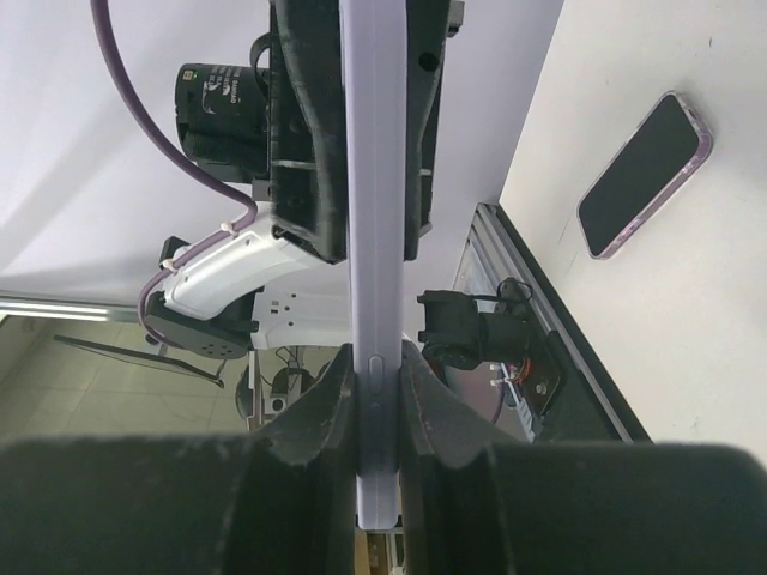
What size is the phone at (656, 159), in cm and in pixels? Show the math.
True size ≈ 14.7 cm
Edge pixels: (587, 243), (696, 112)
Apparent size = √((696 − 587)² + (243 − 112)²) = 170 px
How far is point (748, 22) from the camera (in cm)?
32.2
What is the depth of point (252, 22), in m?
0.630
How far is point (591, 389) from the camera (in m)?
0.462
